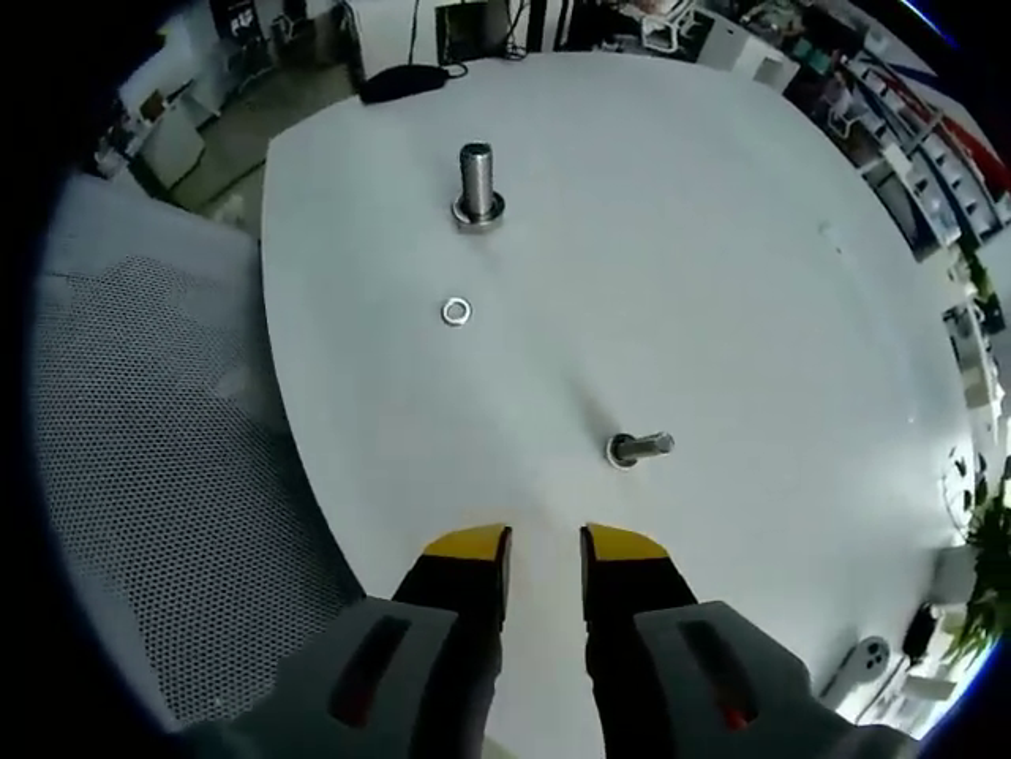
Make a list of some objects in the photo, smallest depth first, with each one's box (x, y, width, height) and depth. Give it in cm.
- silver metal bolt: [605, 432, 70, 38], 16.7 cm
- silver metal bolt: [452, 142, 54, 89], 19.6 cm
- small metal nut: [441, 297, 31, 30], 19.9 cm

